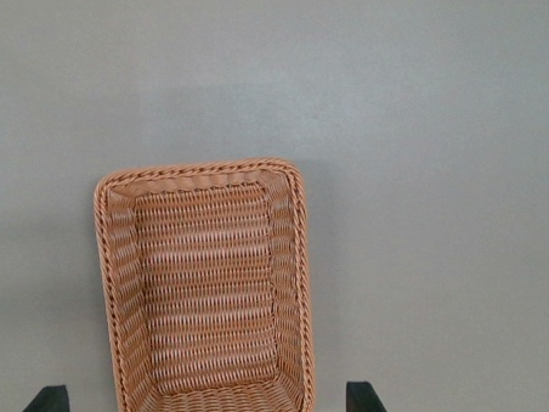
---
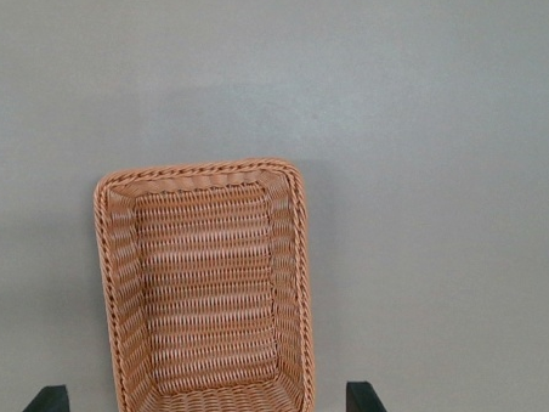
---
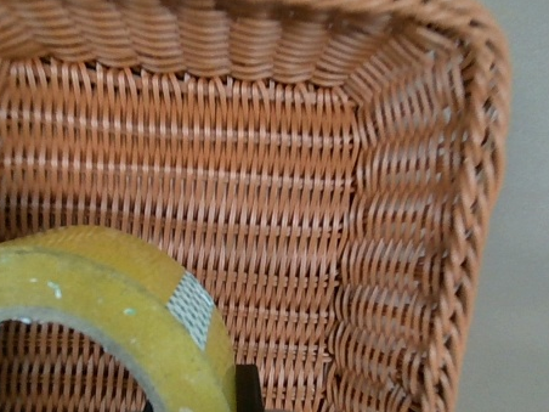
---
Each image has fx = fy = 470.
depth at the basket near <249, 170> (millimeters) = 220
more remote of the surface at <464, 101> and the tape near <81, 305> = surface at <464, 101>
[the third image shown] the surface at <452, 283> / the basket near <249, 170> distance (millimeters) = 99
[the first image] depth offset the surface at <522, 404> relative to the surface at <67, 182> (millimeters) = 109
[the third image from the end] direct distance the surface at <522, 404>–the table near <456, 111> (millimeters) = 423
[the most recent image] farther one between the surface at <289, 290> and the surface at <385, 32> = surface at <289, 290>
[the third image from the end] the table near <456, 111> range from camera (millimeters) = 618
